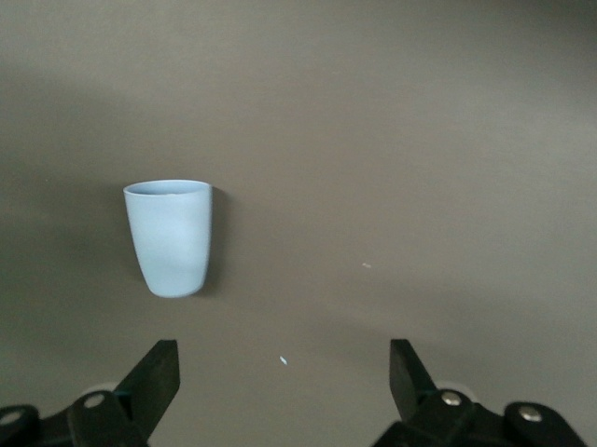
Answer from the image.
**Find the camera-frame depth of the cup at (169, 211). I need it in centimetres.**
34.5cm.

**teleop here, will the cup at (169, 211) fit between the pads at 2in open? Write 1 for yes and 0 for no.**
0

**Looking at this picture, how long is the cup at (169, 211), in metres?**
0.125m.

